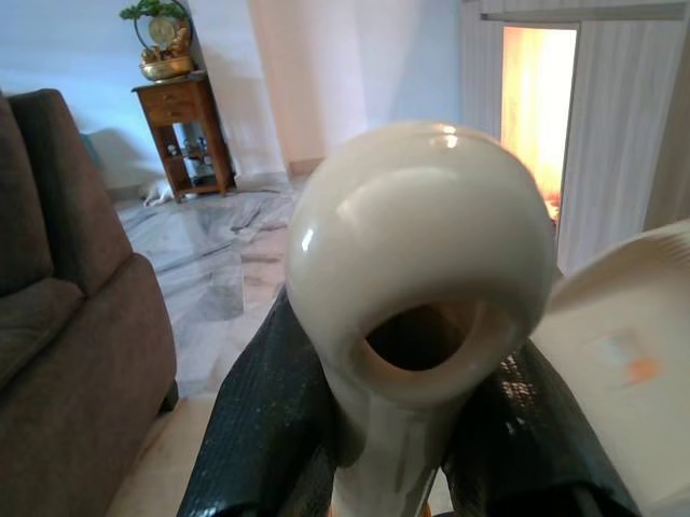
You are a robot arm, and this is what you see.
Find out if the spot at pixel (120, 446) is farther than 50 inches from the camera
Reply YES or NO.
NO
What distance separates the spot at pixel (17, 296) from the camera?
756 millimetres
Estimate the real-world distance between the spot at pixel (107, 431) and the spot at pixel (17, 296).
297 millimetres
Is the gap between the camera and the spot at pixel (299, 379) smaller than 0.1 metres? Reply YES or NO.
YES
